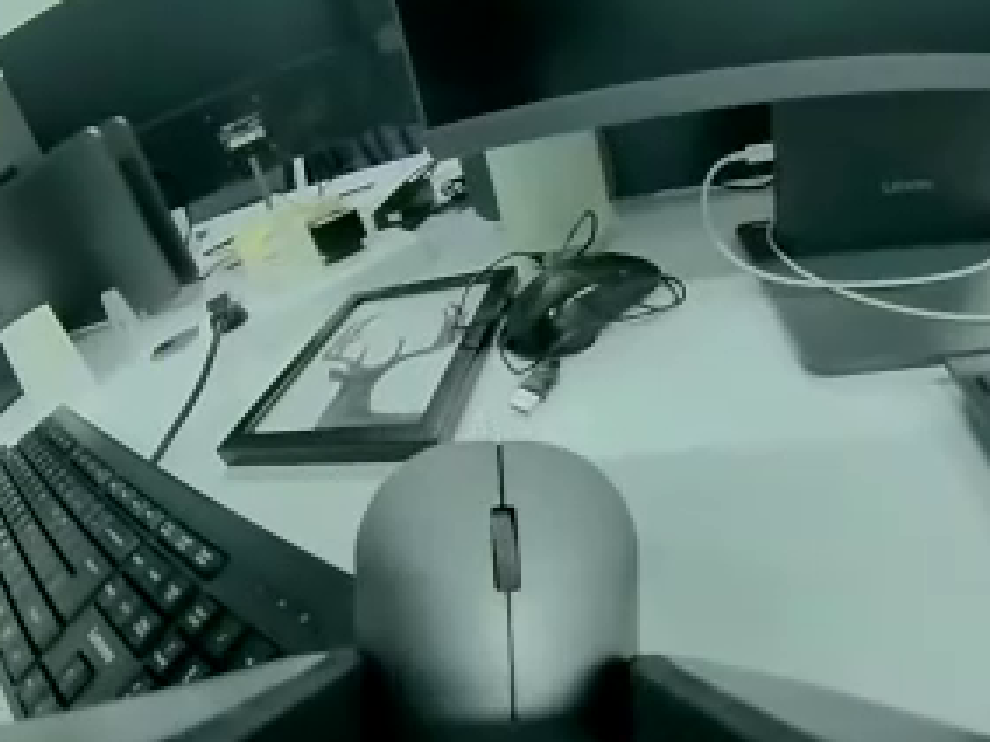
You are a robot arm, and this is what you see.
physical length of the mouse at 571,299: 0.10 metres
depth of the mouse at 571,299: 0.31 metres
